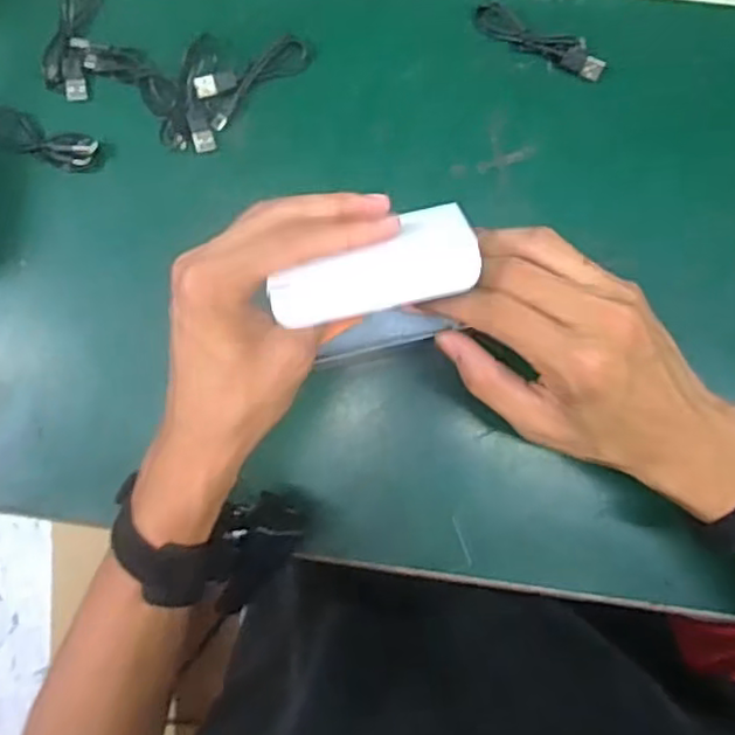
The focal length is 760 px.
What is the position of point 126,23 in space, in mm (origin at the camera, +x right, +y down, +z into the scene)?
(-158, -226, 503)

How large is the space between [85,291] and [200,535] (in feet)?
0.68

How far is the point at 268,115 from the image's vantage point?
502mm

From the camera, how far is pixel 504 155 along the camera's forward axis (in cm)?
50.0

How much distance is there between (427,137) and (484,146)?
0.04m

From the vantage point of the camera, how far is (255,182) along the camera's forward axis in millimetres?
504

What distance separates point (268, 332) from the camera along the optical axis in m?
0.35

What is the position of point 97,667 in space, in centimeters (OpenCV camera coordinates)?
(-13.6, 15.2, 38.6)

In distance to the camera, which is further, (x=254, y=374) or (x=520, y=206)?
(x=520, y=206)

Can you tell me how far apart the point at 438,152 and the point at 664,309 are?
188 millimetres

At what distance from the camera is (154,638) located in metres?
0.39

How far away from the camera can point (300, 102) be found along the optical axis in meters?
0.50

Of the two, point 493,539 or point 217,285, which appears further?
point 493,539

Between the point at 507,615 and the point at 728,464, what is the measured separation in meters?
0.16

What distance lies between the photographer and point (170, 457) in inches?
14.38

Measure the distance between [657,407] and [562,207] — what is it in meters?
0.19

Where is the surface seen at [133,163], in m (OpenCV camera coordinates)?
(-0.153, -0.134, 0.501)

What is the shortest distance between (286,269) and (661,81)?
0.31 meters

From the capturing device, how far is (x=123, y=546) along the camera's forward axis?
0.38 metres

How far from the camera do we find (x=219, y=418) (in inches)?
13.93
